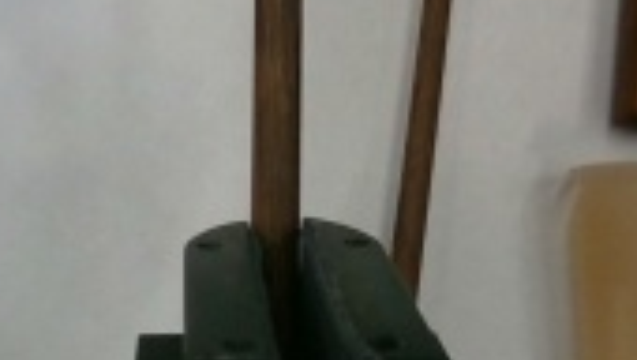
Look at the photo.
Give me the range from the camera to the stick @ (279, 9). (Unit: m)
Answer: roughly 0.094 m
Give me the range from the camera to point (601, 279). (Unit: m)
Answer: roughly 0.158 m
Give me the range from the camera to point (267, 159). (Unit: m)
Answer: roughly 0.095 m
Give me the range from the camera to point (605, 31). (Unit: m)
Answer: roughly 0.177 m
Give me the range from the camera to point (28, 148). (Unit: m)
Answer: roughly 0.158 m
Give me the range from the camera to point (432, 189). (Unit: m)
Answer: roughly 0.168 m
